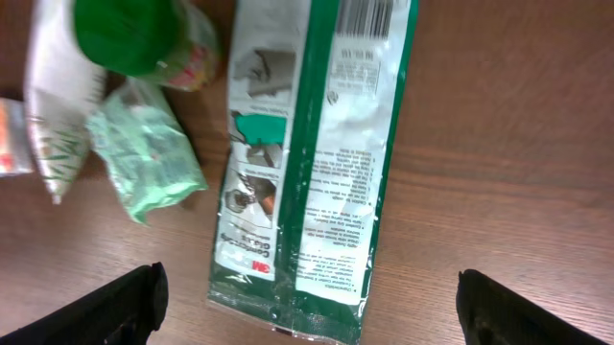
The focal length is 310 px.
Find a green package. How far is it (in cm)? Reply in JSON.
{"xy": [139, 139], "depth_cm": 26.0}
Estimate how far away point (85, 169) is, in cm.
31.7
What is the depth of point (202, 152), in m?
0.277
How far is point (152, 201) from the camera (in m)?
0.248
